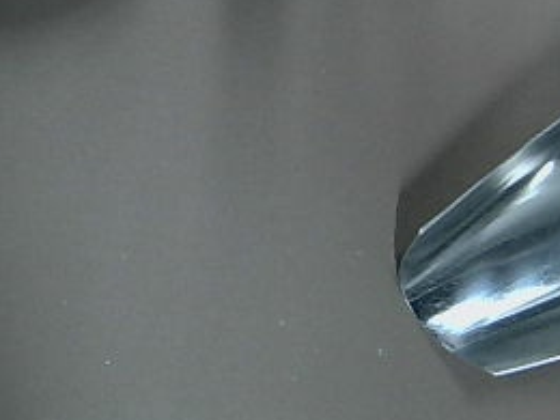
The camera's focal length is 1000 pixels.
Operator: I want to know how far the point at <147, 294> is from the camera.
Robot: Around 41.2 cm
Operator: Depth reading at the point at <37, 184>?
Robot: Around 39.9 cm
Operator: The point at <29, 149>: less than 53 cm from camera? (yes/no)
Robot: Yes
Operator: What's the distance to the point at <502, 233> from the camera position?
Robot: Around 42.4 cm
